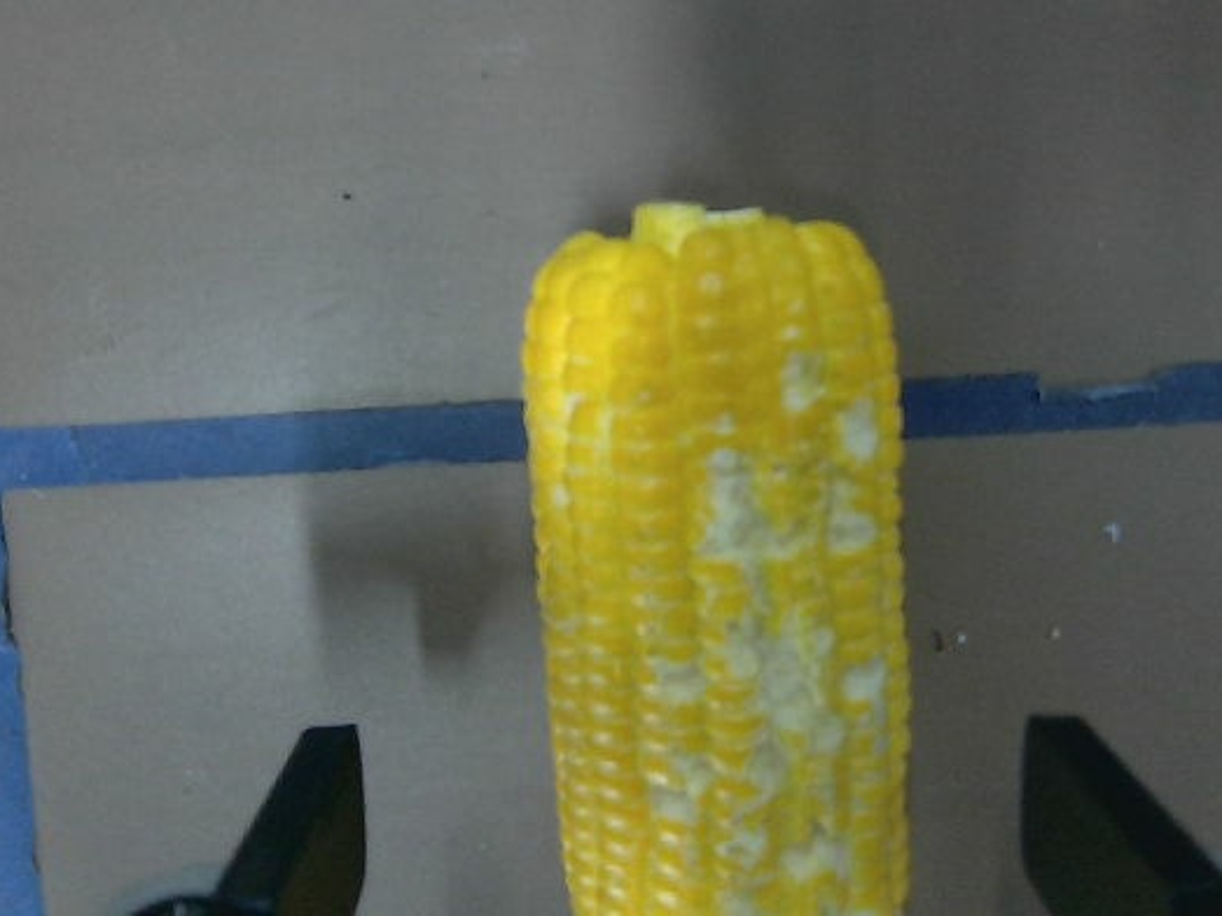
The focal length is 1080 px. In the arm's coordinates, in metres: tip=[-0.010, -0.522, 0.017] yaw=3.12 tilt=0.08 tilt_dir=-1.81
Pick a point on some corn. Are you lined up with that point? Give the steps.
Corn: at (711, 356)
Where the gripper would land: (683, 748)
Gap right in the image ≈ 0.003 m
Gap up in the image ≈ 0.058 m
Image right, in the arm's axes = (cos(yaw), sin(yaw)) = (cos(3.12), sin(3.12)) = (-1.000, 0.022)
Image up, in the arm's axes = (-sin(yaw), cos(yaw)) = (-0.022, -1.000)
Move = gap right × image right + gap up × image up = 0.003 × (-1.000, 0.022) + 0.058 × (-0.022, -1.000) = (-0.004, -0.058) m
Goal = tip + move = (-0.010, -0.522) + (-0.004, -0.058) = (-0.014, -0.580) m
Length of the move = √((-0.004)² + (-0.058)²) = 0.058 m
Lined up (within 0.02 m)? 0.058 ≥ 0.02, so no
